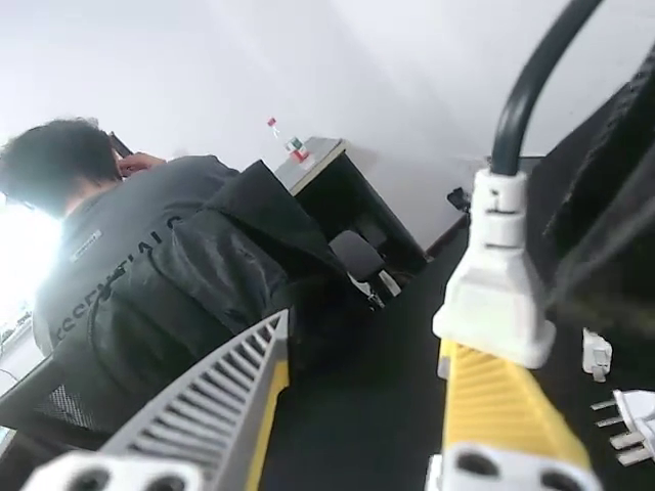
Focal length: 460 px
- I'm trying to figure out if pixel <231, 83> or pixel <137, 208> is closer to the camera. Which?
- Pixel <137, 208>.
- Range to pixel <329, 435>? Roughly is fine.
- 49 cm.
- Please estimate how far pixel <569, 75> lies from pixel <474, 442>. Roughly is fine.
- 118 cm.
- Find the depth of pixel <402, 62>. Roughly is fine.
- 153 cm.
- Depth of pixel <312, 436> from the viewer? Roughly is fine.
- 51 cm.
